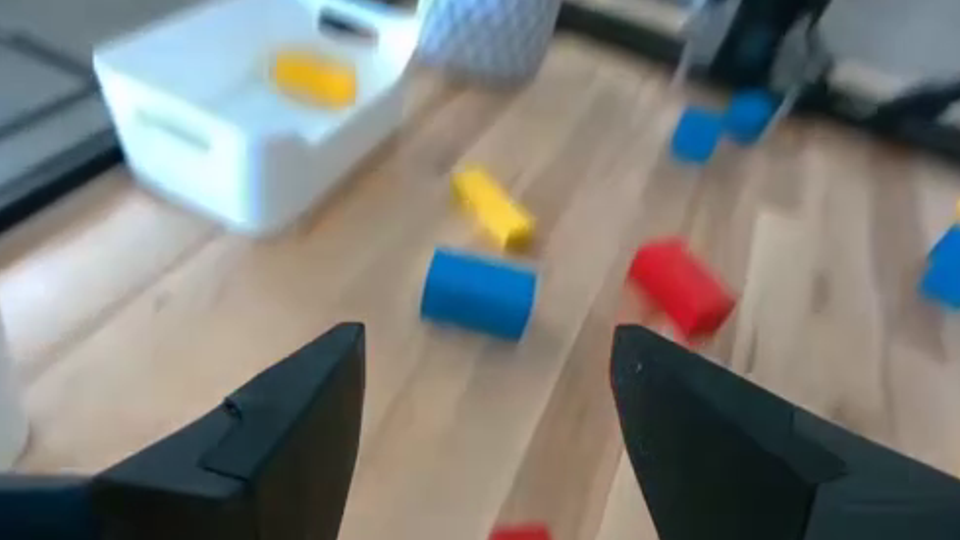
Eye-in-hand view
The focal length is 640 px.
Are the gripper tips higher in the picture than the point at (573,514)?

yes

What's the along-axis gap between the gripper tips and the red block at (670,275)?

approx. 26.8 centimeters

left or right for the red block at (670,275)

right

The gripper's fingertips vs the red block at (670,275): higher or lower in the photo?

lower

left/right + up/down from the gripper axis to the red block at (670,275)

right by 13.1 centimeters / down by 9.7 centimeters

